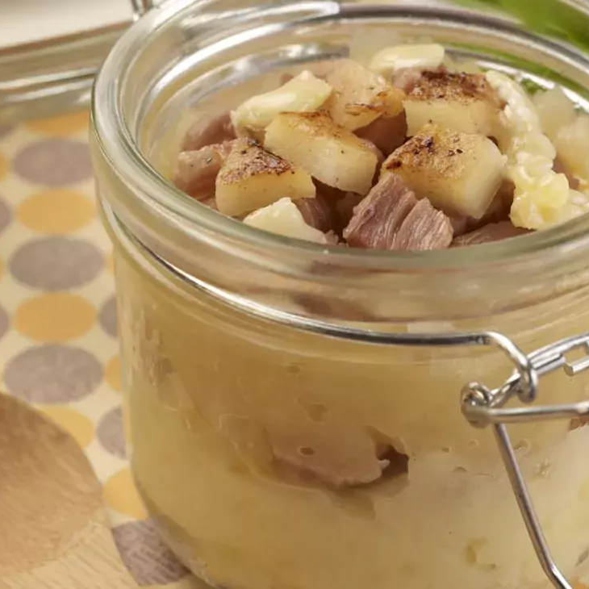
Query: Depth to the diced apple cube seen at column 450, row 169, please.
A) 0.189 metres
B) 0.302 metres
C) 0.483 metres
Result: B) 0.302 metres
